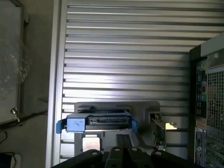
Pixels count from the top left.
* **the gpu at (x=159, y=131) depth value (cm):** 30.2
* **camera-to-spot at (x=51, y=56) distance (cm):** 36.7
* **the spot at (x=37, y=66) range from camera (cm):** 121.9
